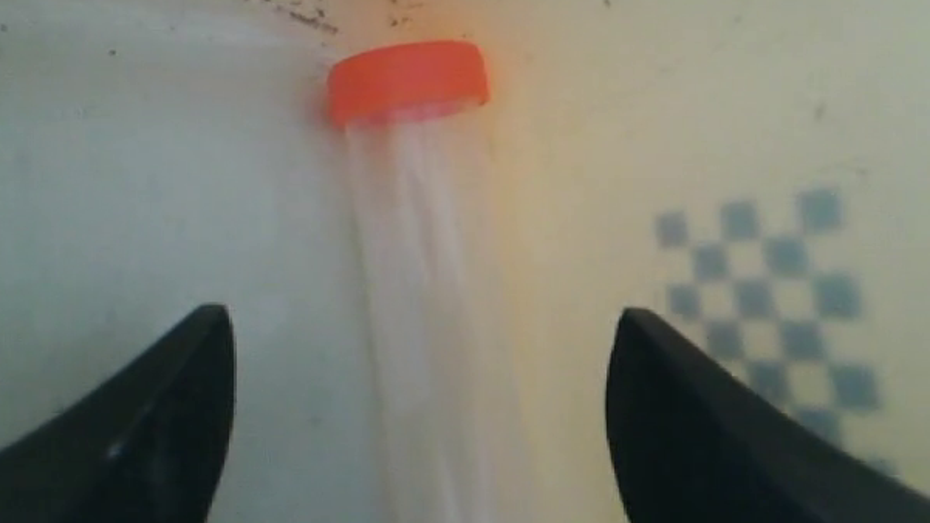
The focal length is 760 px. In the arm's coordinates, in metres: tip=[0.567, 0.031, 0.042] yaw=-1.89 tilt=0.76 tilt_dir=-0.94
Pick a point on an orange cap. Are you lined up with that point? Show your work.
Orange cap: at (415, 81)
Where the gripper would land if lowered vertically: (329, 360)
Error right in the picture ≈ 0.007 m
Error up in the picture ≈ 0.056 m
Picture right, in the arm's axes = (cos(yaw), sin(yaw)) = (cos(-1.89), sin(-1.89)) = (-0.314, -0.949)
Picture up, in the arm's axes = (-sin(yaw), cos(yaw)) = (0.949, -0.314)
Move = error right × picture right + error up × picture up = 0.007 × (-0.314, -0.949) + 0.056 × (0.949, -0.314) = (0.051, -0.024) m
Target = tip + move = (0.567, 0.031) + (0.051, -0.024) = (0.618, 0.007) m
Distance to move = √(0.051² + (-0.024)²) = 0.056 m
Lined up (within 0.02 m)? 0.056 ≥ 0.02, so no
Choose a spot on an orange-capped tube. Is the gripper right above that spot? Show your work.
Orange-capped tube: at (460, 488)
Where the gripper would land if lowered vertically: (329, 360)
Error right in the picture ≈ 0.029 m
Error up in the picture ≈ -0.026 m
Picture right, in the arm's axes = (cos(yaw), sin(yaw)) = (cos(-1.89), sin(-1.89)) = (-0.314, -0.949)
Picture up, in the arm's axes = (-sin(yaw), cos(yaw)) = (0.949, -0.314)
Move = error right × picture right + error up × picture up = 0.029 × (-0.314, -0.949) + (-0.026) × (0.949, -0.314) = (-0.034, -0.019) m
Target = tip + move = (0.567, 0.031) + (-0.034, -0.019) = (0.533, 0.012) m
Distance to move = √((-0.034)² + (-0.019)²) = 0.039 m
Lined up (within 0.02 m)? 0.039 ≥ 0.02, so no
